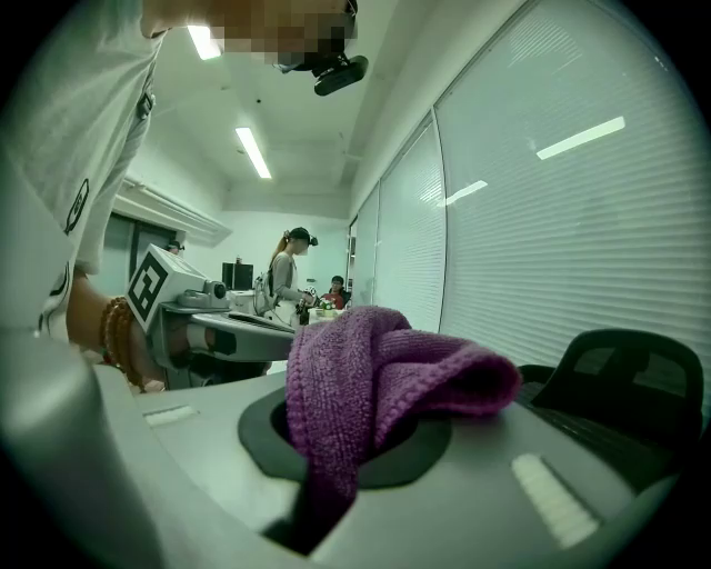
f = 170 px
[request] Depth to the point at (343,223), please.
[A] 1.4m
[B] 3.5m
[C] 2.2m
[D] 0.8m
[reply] B
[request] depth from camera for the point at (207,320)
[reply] 0.1m
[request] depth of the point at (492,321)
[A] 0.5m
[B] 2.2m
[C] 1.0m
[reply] A
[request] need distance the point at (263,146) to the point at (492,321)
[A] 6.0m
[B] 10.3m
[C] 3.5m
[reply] C
